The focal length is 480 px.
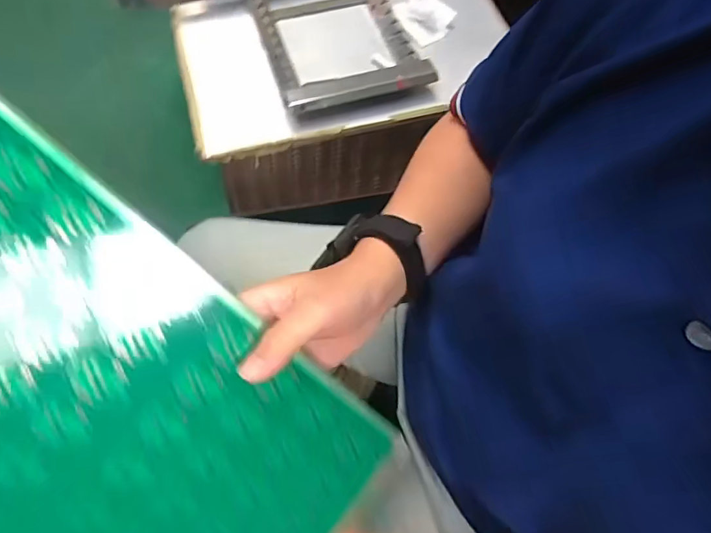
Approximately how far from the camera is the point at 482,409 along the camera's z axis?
0.340 meters

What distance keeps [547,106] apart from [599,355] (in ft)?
0.395

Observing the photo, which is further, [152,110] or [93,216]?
[152,110]

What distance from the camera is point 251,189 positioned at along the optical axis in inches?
27.54

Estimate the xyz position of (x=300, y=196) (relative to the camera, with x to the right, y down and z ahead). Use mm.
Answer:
(-89, -112, 749)

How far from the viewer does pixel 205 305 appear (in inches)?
11.34

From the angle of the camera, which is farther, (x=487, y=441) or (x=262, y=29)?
(x=262, y=29)

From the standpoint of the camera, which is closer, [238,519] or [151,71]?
[238,519]

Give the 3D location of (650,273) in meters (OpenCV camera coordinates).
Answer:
(0.119, 0.002, 0.214)

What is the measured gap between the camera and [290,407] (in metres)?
0.316

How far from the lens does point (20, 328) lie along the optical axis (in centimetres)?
24.6

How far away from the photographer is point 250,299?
0.299m

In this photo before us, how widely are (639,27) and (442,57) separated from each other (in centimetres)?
50.6

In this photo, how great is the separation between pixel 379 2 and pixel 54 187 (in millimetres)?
562

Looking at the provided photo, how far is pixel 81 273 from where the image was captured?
0.255 m

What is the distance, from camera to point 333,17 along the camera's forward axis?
662 millimetres

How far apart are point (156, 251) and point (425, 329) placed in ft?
0.783

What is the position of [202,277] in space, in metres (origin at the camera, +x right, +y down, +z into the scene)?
(-0.093, 0.006, 0.283)

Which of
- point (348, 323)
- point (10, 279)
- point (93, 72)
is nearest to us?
point (10, 279)

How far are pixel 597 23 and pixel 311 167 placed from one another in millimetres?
512

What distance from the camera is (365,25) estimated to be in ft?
2.193

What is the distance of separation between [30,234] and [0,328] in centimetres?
5.2

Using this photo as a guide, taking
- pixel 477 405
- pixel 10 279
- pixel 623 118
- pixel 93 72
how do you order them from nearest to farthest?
pixel 623 118 < pixel 10 279 < pixel 477 405 < pixel 93 72
